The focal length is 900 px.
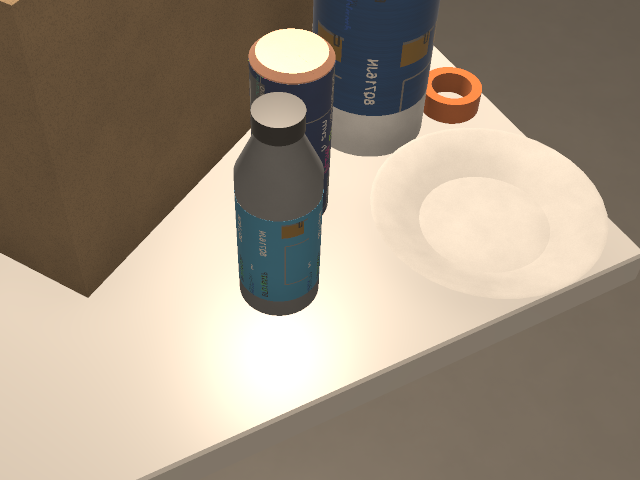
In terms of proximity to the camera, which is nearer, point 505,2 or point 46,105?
point 46,105

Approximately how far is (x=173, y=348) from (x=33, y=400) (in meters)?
0.087

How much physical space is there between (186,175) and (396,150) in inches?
6.01

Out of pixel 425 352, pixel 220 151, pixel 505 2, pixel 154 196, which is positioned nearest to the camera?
pixel 425 352

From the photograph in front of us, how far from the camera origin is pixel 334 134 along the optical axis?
0.673m

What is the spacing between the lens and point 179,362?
550 mm

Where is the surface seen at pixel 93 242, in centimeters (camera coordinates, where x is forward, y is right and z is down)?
(56.0, -14.2, 0.2)

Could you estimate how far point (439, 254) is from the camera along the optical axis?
610mm

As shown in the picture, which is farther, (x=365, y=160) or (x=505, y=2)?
(x=505, y=2)

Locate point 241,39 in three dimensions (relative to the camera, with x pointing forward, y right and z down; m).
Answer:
(0.626, -0.055, -0.140)

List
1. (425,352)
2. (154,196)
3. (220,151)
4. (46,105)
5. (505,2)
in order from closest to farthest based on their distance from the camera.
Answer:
(46,105) < (425,352) < (154,196) < (220,151) < (505,2)

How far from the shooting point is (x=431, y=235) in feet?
2.039

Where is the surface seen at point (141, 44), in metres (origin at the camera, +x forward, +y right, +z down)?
(0.522, -0.104, -0.114)

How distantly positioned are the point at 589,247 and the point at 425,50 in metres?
0.176

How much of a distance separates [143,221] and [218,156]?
9.0cm

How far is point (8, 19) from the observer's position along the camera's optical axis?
426 millimetres

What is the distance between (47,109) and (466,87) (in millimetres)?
366

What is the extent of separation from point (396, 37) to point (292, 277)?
180 mm

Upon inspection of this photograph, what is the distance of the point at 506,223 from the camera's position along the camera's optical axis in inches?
24.85

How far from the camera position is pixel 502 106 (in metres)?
1.693

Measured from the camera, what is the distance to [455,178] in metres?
0.660

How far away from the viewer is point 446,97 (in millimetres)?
699

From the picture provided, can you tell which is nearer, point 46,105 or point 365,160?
point 46,105
